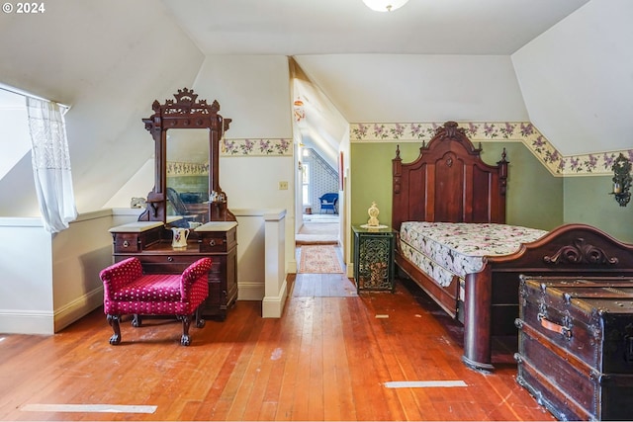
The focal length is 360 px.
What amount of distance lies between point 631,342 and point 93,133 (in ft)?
13.5

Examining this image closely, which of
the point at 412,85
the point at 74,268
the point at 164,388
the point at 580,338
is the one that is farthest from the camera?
the point at 412,85

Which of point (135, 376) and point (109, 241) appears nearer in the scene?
point (135, 376)

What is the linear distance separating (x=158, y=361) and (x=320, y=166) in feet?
36.3

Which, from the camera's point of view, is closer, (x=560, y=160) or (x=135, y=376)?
(x=135, y=376)

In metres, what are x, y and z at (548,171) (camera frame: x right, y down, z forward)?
(2.84, -0.48, 4.37)

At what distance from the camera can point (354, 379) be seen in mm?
2113

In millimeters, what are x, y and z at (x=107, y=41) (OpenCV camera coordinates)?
(-1564, -1272, 2670)

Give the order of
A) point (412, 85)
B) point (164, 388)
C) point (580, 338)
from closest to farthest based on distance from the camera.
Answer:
point (580, 338), point (164, 388), point (412, 85)

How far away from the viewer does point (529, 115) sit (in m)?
4.21

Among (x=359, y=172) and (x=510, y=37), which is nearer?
(x=510, y=37)

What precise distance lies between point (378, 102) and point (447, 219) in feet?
5.39

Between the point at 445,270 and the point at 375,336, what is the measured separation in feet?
2.43

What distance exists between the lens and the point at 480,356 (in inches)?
88.3

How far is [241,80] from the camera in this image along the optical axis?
3.98 meters

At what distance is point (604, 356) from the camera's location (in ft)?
5.01

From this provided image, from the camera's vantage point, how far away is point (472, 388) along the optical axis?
6.59ft

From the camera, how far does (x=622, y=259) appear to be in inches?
86.0

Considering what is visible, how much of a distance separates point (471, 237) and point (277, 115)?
8.45 ft

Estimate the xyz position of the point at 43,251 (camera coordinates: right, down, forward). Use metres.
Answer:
(-2.11, 0.31, 2.76)

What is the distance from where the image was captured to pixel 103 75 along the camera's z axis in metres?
2.93

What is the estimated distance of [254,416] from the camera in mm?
1762

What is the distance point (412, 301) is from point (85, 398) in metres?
2.76
